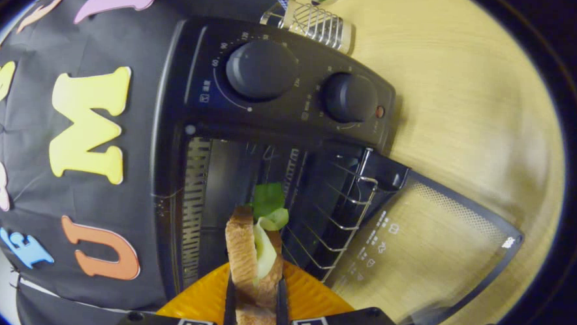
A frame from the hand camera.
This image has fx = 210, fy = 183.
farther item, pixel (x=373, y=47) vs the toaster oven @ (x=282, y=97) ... pixel (x=373, y=47)
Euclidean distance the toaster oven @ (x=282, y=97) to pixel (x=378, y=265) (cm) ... 18.0
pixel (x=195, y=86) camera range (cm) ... 8.8
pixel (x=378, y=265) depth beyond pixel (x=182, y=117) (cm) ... 7.0
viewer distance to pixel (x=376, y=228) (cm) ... 17.5
